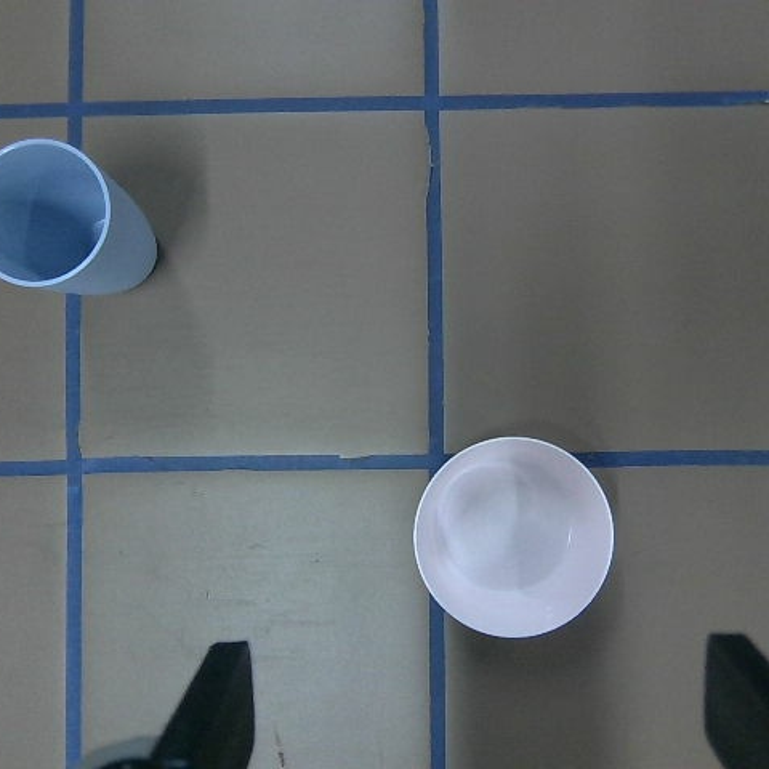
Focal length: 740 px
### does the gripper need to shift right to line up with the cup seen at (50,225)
no

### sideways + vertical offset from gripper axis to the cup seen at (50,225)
24.4 cm to the left, then 12.4 cm up

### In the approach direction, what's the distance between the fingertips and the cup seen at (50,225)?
31.8 cm

